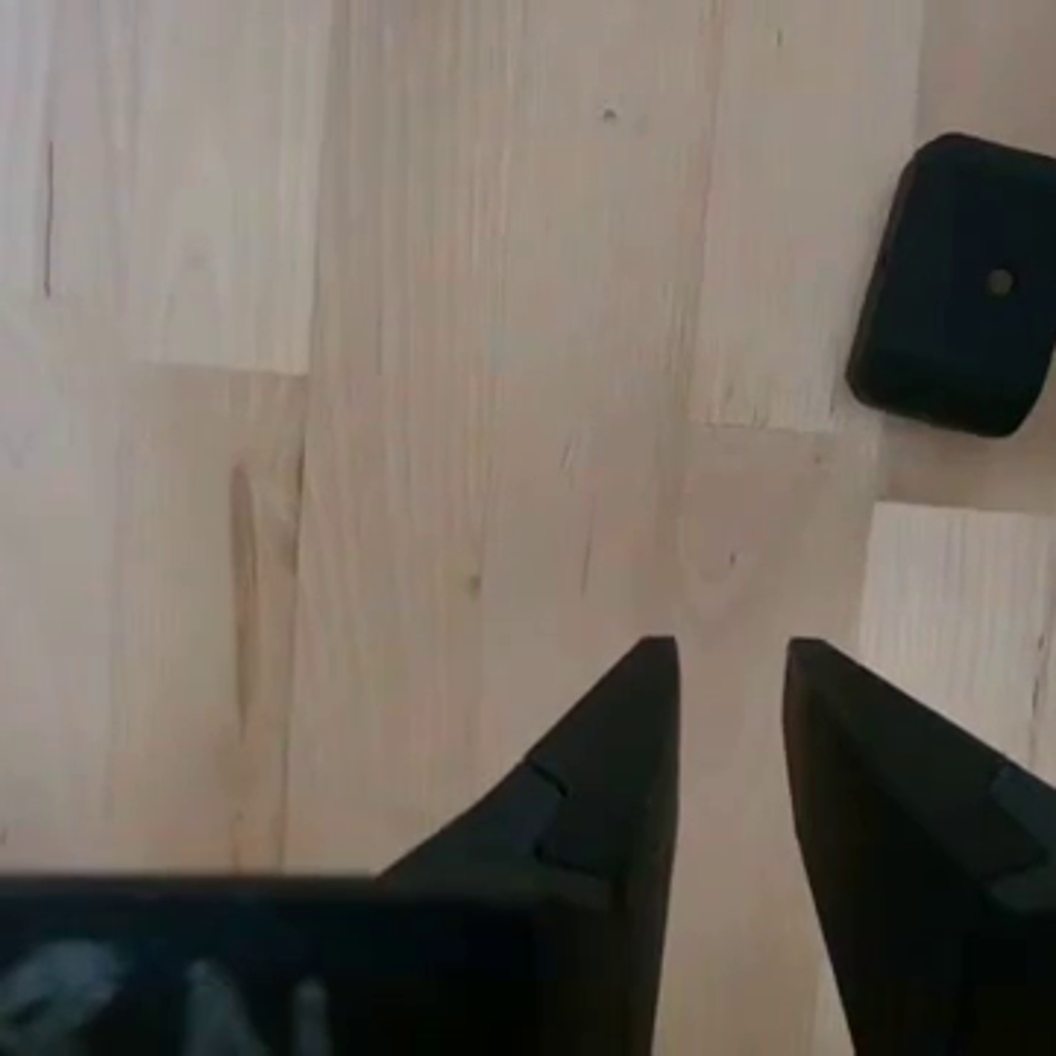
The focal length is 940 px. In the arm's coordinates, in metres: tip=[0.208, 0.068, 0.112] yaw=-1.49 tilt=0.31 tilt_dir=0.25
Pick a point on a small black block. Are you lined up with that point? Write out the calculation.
Small black block: pixel (975, 280)
Going straight down, the gripper lands at: (717, 573)
Error right in the image: about 0.056 m
Error up in the image: about 0.068 m
Image right, in the arm's axes = (cos(yaw), sin(yaw)) = (cos(-1.49), sin(-1.49)) = (0.081, -0.997)
Image up, in the arm's axes = (-sin(yaw), cos(yaw)) = (0.997, 0.081)
Move = error right * image right + error up * image up = 0.056 * (0.081, -0.997) + 0.068 * (0.997, 0.081) = (0.072, -0.050) m
New position = tip + move = (0.208, 0.068) + (0.072, -0.050) = (0.280, 0.018) m
Length of the move = sqrt(0.072^2 + (-0.050)^2) = 0.088 m
Lined up (within 0.02 m)? 0.088 >= 0.02, so no
